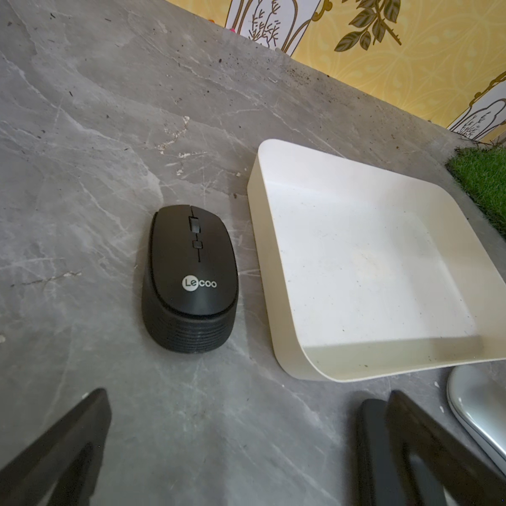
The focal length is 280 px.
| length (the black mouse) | 0.09 m |
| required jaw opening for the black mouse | 0.06 m |
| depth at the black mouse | 0.17 m |
